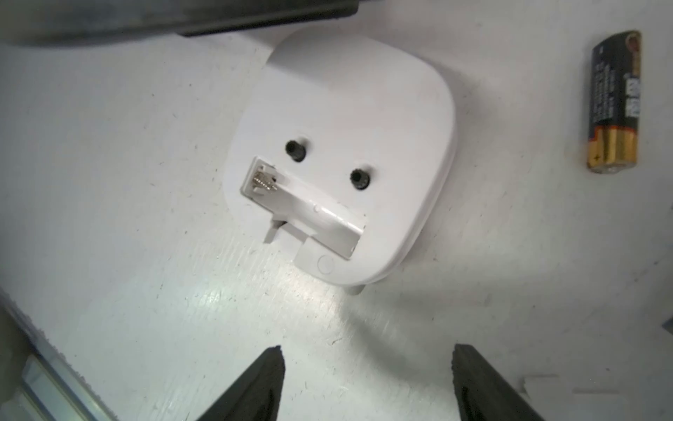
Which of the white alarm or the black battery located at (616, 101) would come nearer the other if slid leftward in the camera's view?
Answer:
the black battery
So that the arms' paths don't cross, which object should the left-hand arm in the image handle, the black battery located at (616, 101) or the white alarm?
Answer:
the white alarm
